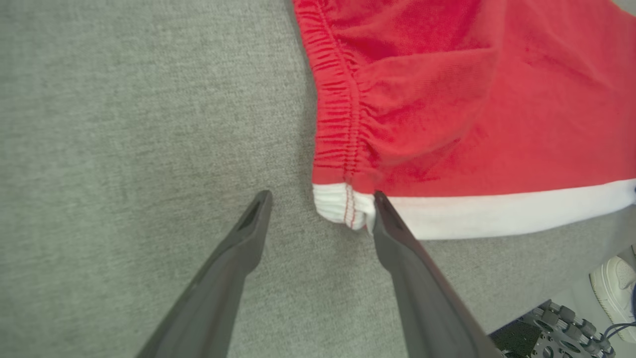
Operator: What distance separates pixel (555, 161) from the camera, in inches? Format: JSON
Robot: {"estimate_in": 5.4}
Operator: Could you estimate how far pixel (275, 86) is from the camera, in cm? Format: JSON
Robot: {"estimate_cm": 10.2}
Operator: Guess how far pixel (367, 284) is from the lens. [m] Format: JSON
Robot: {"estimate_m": 0.109}
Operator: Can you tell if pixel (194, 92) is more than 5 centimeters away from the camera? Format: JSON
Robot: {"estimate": true}
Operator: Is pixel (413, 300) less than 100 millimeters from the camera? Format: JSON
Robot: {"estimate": true}
